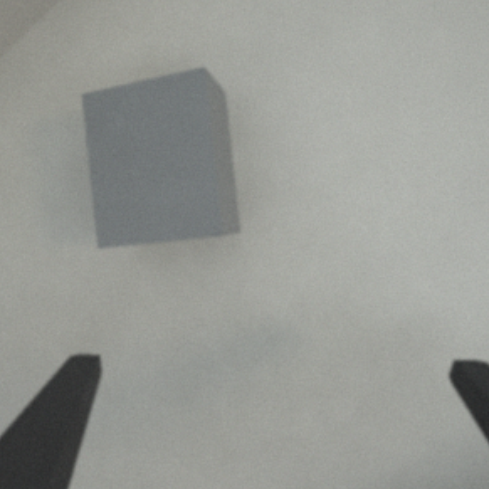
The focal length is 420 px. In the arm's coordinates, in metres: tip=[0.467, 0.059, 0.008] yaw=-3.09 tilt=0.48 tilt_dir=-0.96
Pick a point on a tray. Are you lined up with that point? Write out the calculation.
Tray: at (259, 347)
Spot straight below the gripper: (289, 324)
Offset right in the picture ≈ -0.008 m
Offset up in the picture ≈ -0.008 m
Picture right, in the arm's axes = (cos(yaw), sin(yaw)) = (cos(-3.09), sin(-3.09)) = (-0.999, -0.052)
Picture up, in the arm's axes = (-sin(yaw), cos(yaw)) = (0.052, -0.999)
Move = offset right · picture right + offset up · picture up = -0.008 · (-0.999, -0.052) + (-0.008) · (0.052, -0.999) = (0.008, 0.008) m
Goal = tip + move = (0.467, 0.059) + (0.008, 0.008) = (0.475, 0.067) m
Length of the move = √(0.008² + 0.008²) = 0.011 m
Lined up (within 0.02 m)? 0.011 < 0.02, so yes
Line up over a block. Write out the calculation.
Block: at (160, 160)
Spot straight below the gripper: (289, 324)
Offset right in the picture ≈ -0.031 m
Offset up in the picture ≈ 0.045 m
Picture right, in the arm's axes = (cos(yaw), sin(yaw)) = (cos(-3.09), sin(-3.09)) = (-0.999, -0.052)
Picture up, in the arm's axes = (-sin(yaw), cos(yaw)) = (0.052, -0.999)
Move = offset right · picture right + offset up · picture up = -0.031 · (-0.999, -0.052) + 0.045 · (0.052, -0.999) = (0.033, -0.043) m
Goal = tip + move = (0.467, 0.059) + (0.033, -0.043) = (0.500, 0.016) m
Length of the move = √(0.033² + (-0.043)²) = 0.054 m
Lined up to begin with (within 0.02 m)? 0.054 ≥ 0.02, so no
